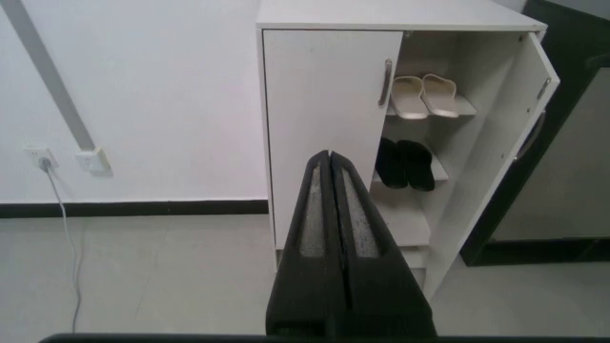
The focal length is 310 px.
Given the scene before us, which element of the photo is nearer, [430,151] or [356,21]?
[356,21]

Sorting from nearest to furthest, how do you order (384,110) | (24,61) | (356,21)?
1. (356,21)
2. (384,110)
3. (24,61)

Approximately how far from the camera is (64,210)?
1.078 m

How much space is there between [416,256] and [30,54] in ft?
3.925

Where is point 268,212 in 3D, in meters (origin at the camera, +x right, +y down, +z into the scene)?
(-0.130, 0.138, 1.145)

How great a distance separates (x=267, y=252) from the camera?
1.037 metres

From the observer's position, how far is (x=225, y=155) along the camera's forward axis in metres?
0.980

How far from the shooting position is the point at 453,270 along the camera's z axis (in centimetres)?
100.9

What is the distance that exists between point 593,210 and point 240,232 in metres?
1.078

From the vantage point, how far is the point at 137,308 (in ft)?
2.941

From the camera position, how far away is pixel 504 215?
0.836m

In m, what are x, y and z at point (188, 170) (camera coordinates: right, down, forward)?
(-0.375, -0.017, 1.011)

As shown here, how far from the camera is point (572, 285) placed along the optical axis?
0.990 metres

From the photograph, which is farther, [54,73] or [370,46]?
[54,73]

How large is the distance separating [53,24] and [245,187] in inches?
25.61

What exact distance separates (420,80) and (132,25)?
0.682m

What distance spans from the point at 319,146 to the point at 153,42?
484mm

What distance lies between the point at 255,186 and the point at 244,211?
0.416ft

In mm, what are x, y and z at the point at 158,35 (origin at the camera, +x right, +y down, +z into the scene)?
(-345, -333, 735)

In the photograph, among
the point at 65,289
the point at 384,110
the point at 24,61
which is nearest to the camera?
the point at 384,110

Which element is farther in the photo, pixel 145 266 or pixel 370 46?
pixel 145 266

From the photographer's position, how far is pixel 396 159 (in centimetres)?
86.1

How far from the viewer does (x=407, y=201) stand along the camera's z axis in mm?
1037
